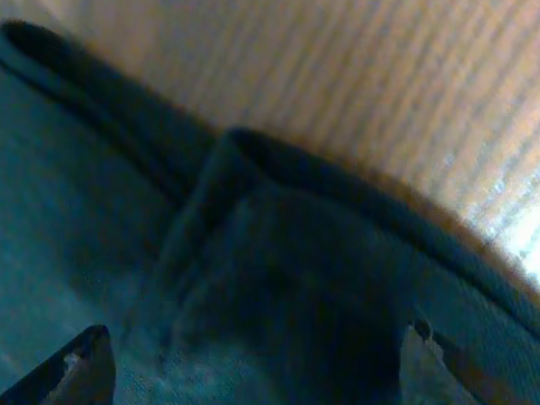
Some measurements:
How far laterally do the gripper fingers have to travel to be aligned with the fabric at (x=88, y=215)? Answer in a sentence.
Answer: For the fingers to line up with the fabric at (x=88, y=215), the hand should shift 0.042 metres to the left.
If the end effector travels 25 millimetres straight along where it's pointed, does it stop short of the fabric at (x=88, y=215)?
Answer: yep
